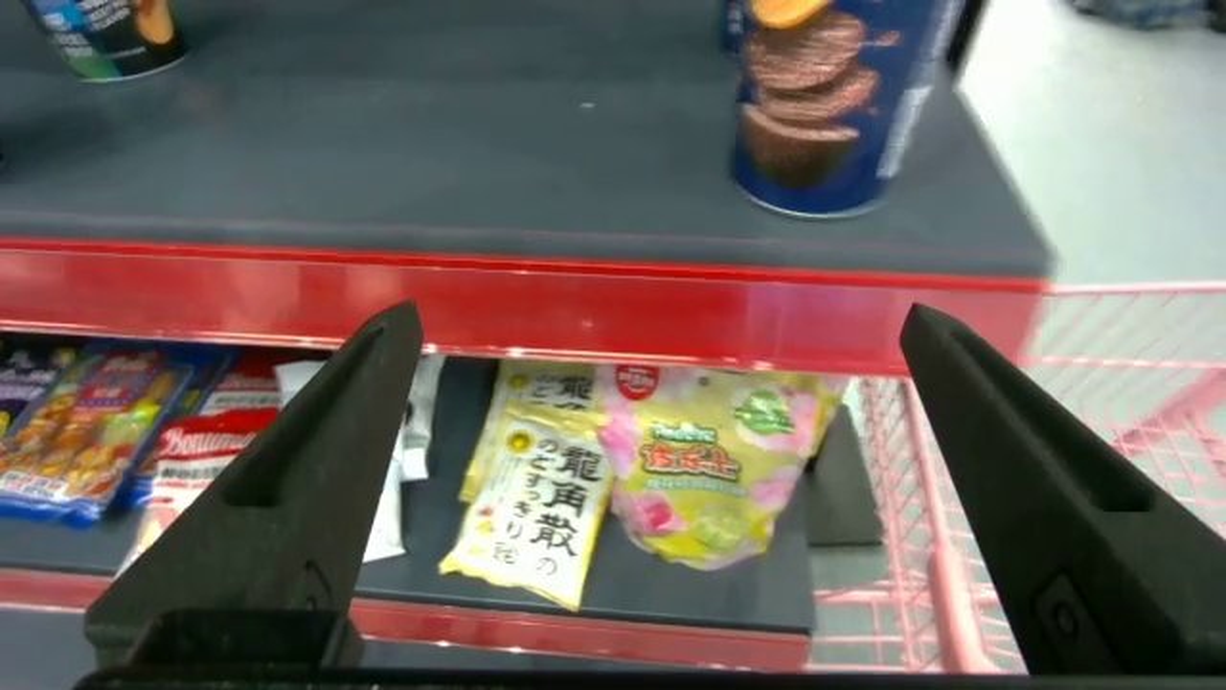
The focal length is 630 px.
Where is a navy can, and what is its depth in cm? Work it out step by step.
Pixel: (840, 56)
Endpoints: (739, 96), (919, 111)
Size in the image = √((919 − 739)² + (111 − 96)²) = 181 px
Physical size ≈ 6.0 cm
Depth = focal length × physical size ÷ size in the image = 630 × 6.0 ÷ 181 = 20.9 cm
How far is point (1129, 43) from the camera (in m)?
2.524
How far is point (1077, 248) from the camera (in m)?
1.812
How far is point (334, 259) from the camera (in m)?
0.238
